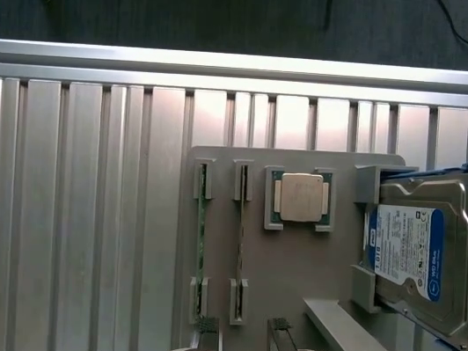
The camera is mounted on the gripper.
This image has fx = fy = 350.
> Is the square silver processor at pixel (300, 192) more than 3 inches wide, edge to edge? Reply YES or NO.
NO.
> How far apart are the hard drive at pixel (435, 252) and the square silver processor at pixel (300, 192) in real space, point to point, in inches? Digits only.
5
